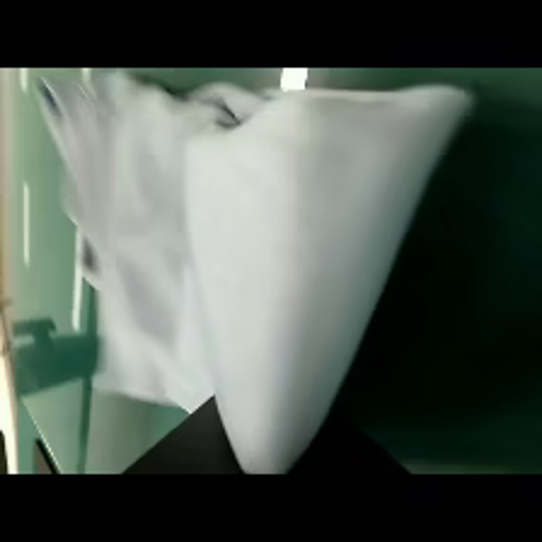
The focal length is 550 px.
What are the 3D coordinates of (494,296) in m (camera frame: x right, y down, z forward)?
(0.060, -0.001, 0.128)

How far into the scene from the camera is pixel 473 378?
13.6cm

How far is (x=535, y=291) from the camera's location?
0.121 m

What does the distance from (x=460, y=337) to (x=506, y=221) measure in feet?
0.099

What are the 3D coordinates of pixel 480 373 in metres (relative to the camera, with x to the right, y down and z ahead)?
(0.059, 0.018, 0.134)

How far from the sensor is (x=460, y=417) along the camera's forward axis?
0.141 metres

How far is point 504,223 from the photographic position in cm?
12.4

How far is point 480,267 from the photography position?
0.130m

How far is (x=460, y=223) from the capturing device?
132 mm

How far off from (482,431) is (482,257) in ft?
0.141

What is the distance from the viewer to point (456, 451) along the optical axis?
14.3 cm

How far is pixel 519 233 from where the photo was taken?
122 millimetres

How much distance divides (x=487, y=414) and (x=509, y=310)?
0.088 ft

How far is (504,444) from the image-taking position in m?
0.132

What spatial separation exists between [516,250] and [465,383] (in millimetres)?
35

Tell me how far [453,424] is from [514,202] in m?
0.058

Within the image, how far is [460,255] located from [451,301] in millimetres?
12

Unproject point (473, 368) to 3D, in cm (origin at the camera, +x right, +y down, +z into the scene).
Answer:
(5.8, 1.7, 13.6)
